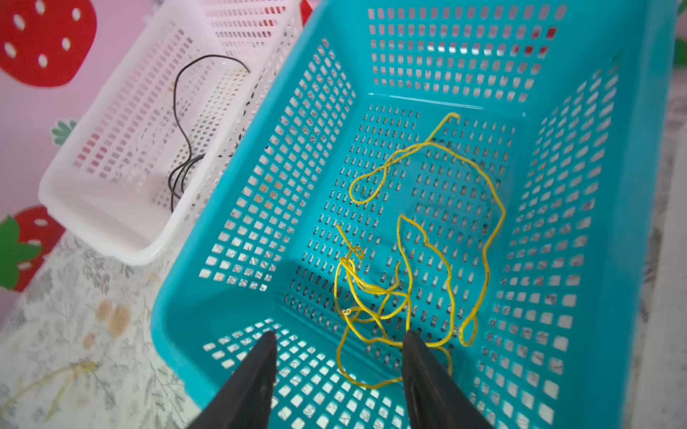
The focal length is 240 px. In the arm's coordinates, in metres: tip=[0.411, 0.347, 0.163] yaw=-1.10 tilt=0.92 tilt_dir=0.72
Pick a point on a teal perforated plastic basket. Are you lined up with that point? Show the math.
Teal perforated plastic basket: at (174, 308)
Spot straight below the gripper: (383, 332)
Gap right in the picture ≈ -0.148 m
Gap up in the picture ≈ 0.017 m
Picture right, in the arm's axes = (cos(yaw), sin(yaw)) = (cos(-1.10), sin(-1.10)) = (0.454, -0.891)
Picture up, in the arm's axes = (-sin(yaw), cos(yaw)) = (0.891, 0.454)
Move = gap right × picture right + gap up × picture up = -0.148 × (0.454, -0.891) + 0.017 × (0.891, 0.454) = (-0.052, 0.140) m
Goal = tip + move = (0.411, 0.347) + (-0.052, 0.140) = (0.359, 0.487) m
Distance to move = √((-0.052)² + 0.140²) = 0.149 m
Lined up (within 0.02 m)? 0.149 ≥ 0.02, so no
